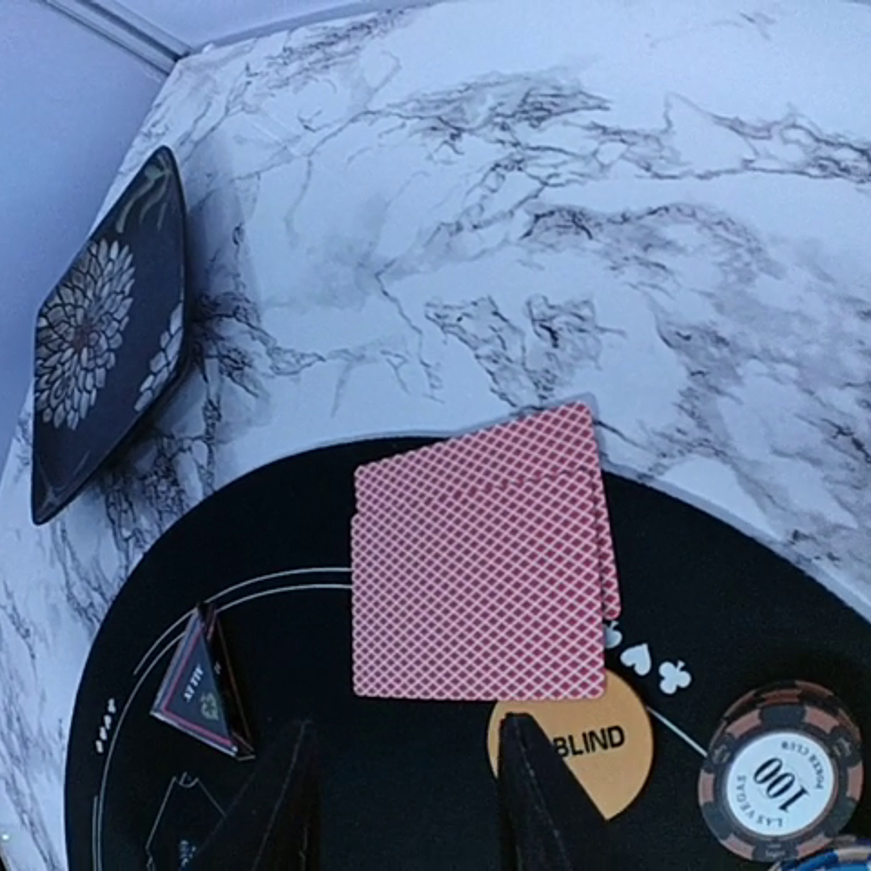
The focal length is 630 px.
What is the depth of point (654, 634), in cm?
15.0
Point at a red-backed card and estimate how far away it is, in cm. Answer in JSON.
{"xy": [479, 585], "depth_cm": 18.4}
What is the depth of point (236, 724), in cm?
23.0
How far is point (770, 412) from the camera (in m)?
0.146
